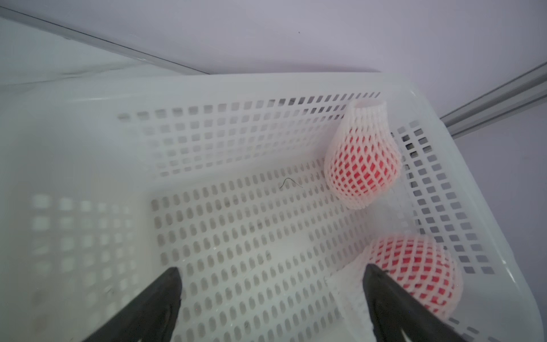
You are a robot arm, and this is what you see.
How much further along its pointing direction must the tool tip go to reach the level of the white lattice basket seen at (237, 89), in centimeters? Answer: 9.5
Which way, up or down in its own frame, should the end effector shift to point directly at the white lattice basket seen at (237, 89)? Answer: up
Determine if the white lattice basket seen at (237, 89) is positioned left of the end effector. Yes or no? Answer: Yes.
